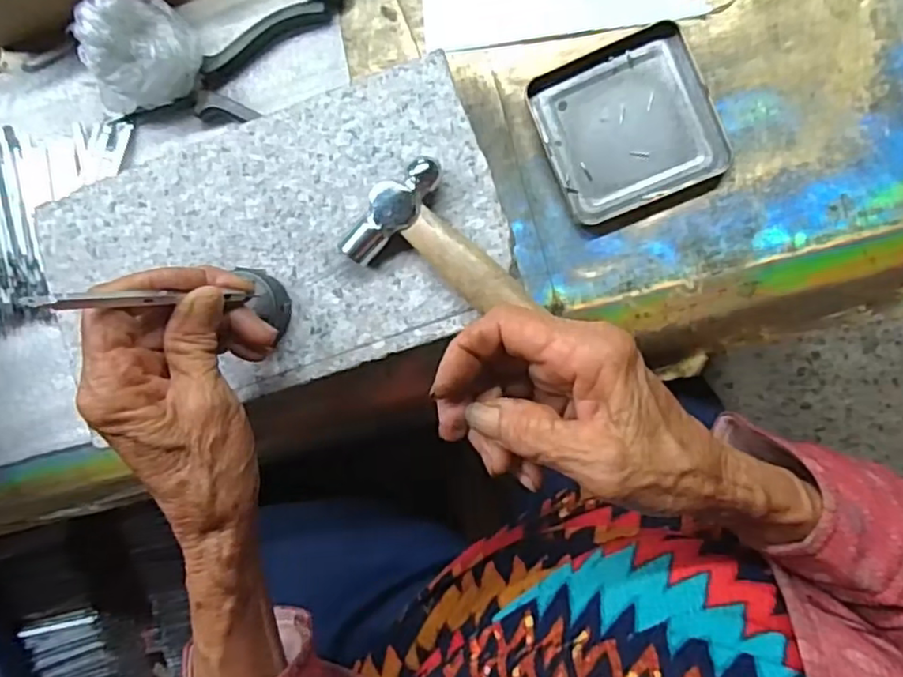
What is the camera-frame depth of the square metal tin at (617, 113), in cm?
37.8
